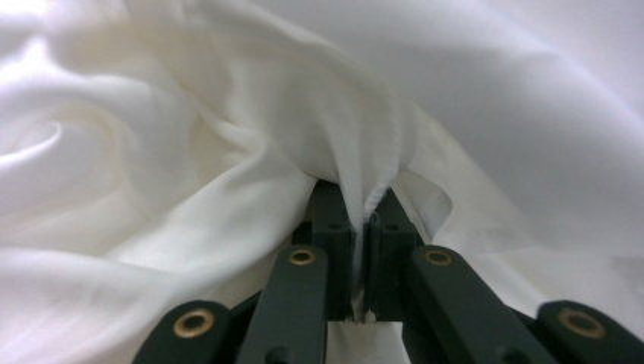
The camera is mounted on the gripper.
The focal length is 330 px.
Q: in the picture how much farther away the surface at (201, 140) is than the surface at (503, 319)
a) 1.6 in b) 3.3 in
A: a)
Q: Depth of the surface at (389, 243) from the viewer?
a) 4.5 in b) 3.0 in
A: b)
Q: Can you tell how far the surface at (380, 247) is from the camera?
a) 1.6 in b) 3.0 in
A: b)
